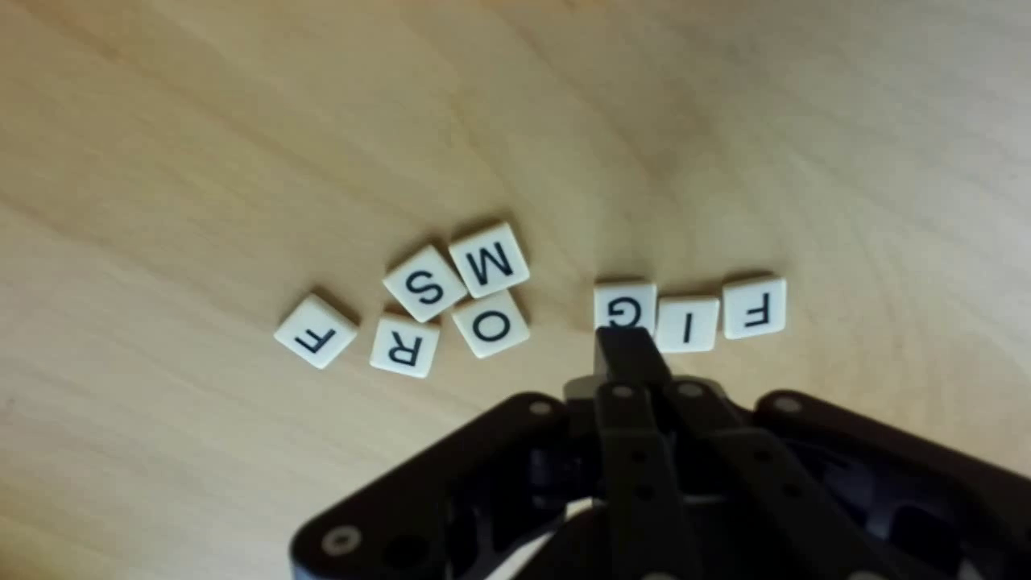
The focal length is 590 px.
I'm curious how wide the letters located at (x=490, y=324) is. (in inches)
0.7 inches

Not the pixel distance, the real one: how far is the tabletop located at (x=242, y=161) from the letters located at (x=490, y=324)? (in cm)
8.2 centimeters

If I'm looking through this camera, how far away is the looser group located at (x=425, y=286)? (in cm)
17.2 centimeters

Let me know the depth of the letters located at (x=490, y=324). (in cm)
17.8 centimeters

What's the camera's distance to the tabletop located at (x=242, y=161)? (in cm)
15.7 centimeters

